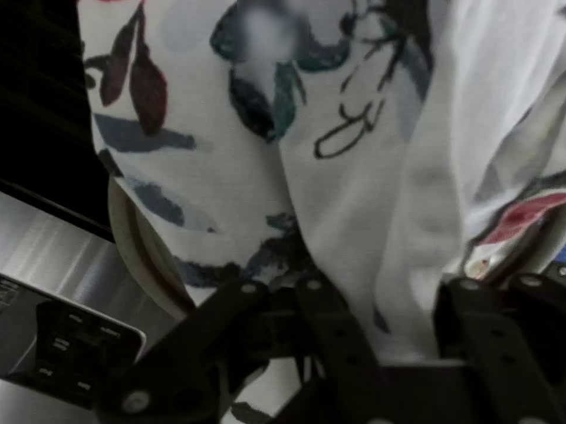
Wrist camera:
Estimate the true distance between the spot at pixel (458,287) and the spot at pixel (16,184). around 37.6 centimeters
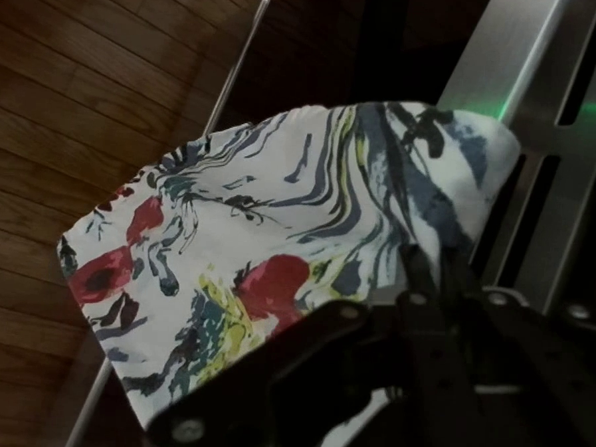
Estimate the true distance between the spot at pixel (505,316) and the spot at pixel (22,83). around 83.8 centimeters
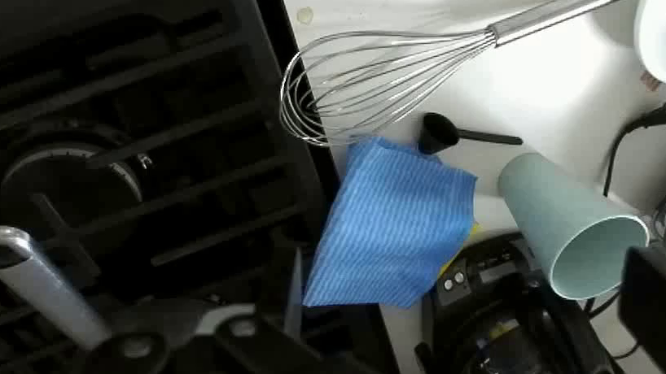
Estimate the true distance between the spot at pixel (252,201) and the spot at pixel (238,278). around 7.9 centimeters
